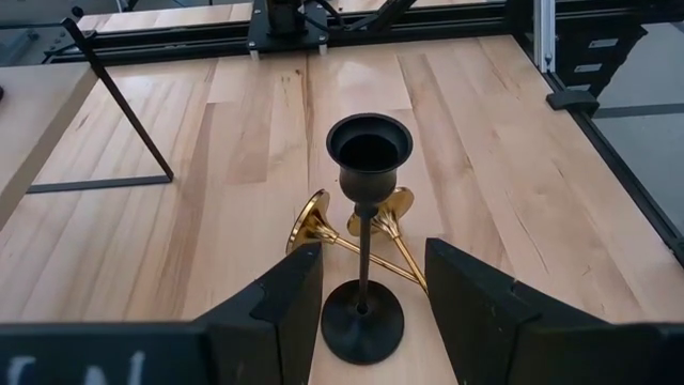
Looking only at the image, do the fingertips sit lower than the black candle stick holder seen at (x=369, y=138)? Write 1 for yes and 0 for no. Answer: 1
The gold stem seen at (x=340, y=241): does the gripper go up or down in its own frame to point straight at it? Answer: Down
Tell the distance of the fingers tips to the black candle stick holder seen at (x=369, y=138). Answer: 49 millimetres
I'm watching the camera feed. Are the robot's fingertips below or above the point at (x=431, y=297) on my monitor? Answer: Above
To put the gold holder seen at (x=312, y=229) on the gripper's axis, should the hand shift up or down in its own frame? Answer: Down
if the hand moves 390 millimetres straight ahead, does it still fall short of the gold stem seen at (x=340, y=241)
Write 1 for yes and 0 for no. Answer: 0
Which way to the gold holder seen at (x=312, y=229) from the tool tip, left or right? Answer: Left
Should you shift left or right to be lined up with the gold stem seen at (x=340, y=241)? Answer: Left
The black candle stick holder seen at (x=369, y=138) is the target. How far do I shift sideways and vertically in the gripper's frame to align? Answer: Left 1 millimetre, up 30 millimetres
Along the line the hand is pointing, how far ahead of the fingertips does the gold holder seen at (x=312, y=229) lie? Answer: 166 millimetres
